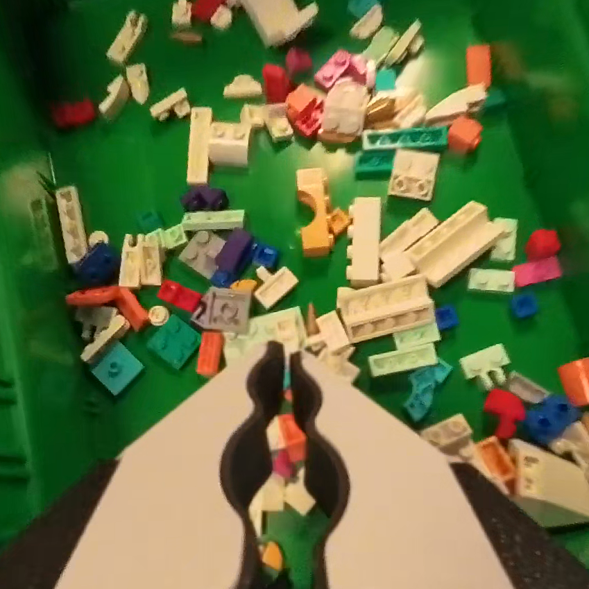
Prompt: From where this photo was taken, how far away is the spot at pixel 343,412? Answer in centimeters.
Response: about 10.6 cm

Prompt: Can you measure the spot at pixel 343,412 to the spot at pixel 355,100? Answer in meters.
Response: about 0.161 m

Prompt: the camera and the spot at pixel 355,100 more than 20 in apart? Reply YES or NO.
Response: NO

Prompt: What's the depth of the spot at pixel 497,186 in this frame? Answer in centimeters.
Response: about 23.2 cm

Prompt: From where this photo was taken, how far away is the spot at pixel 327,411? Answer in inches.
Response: about 4.2 in

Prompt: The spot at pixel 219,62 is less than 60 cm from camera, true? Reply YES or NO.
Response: YES

